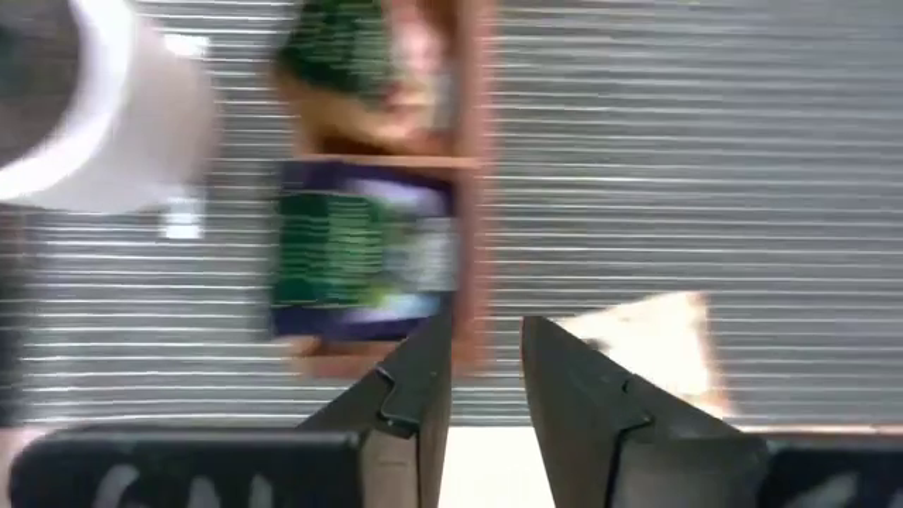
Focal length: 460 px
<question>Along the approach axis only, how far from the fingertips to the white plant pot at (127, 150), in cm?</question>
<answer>Roughly 7.6 cm</answer>
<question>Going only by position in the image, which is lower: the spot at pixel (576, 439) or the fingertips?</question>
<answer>The spot at pixel (576, 439)</answer>
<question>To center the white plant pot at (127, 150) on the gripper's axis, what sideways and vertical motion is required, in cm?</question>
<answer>Left by 13.3 cm, up by 3.6 cm</answer>
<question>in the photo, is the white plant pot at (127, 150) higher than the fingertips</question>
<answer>Yes</answer>
